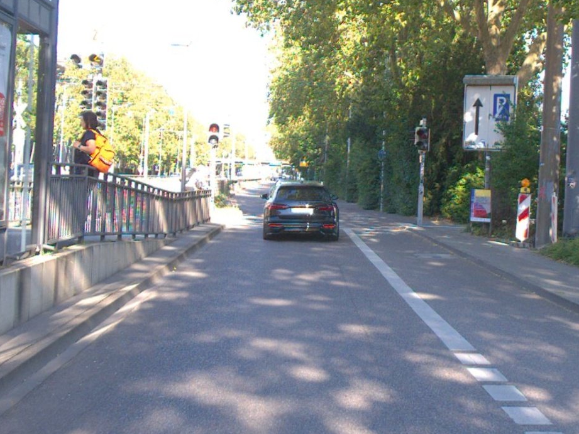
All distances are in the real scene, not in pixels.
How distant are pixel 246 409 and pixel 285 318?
4447mm

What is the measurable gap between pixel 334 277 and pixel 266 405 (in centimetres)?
941

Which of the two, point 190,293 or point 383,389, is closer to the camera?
point 383,389

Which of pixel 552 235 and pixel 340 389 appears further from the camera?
pixel 552 235

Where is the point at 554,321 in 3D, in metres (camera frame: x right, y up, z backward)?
(3.11, -1.16, -11.88)

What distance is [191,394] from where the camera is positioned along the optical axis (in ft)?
25.1

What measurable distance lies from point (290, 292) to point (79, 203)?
11.3 ft

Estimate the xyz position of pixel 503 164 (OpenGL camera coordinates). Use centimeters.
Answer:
(564, 131, -2653)

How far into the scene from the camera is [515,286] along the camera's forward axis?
15.8 meters

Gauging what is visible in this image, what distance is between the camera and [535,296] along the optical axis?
47.0 ft

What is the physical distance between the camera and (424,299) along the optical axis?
45.2 ft

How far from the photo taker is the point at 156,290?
14.7m

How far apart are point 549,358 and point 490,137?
19589mm

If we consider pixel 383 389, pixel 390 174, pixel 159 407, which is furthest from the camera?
pixel 390 174

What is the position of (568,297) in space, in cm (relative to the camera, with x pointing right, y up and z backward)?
(370, -102, -1342)

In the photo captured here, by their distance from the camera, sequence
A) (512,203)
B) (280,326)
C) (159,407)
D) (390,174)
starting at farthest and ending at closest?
(390,174), (512,203), (280,326), (159,407)

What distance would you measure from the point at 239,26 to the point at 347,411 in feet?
80.4

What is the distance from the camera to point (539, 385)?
795cm

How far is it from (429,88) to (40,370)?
31471 millimetres

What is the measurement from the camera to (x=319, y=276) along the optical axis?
1695 centimetres

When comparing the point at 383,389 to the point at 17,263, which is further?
the point at 17,263

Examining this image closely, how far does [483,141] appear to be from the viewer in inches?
1114

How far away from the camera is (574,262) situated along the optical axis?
65.5 ft
